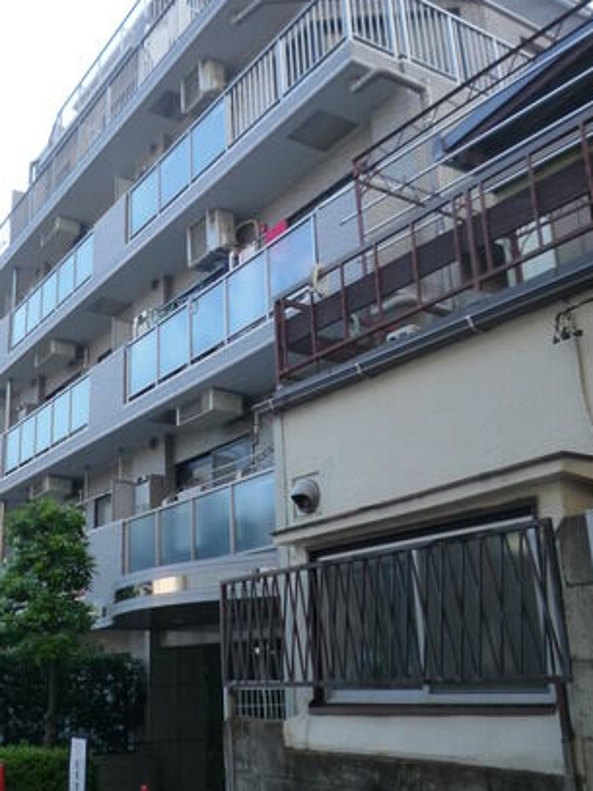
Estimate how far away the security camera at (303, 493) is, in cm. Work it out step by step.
Edge pixels: (306, 476), (306, 515)
Real span ≈ 24.0 cm
Span in the image = 515 − 476 = 39 px
Focal length ≈ 840 px
Depth = focal length × real span / span in the image = 840 × 24.0 / 39 = 516.9 cm
